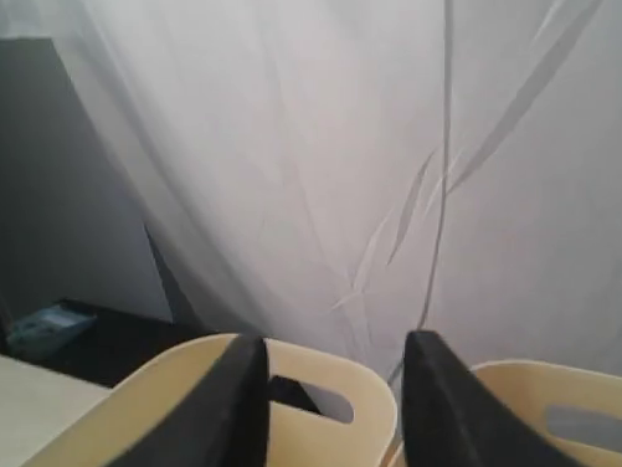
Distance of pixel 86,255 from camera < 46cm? No
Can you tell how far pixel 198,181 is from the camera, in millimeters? 629mm
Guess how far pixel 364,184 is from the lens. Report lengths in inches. 19.9in
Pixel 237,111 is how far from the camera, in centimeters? 54.2cm
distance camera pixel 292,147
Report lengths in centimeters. 52.9cm
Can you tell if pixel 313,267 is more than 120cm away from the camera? No
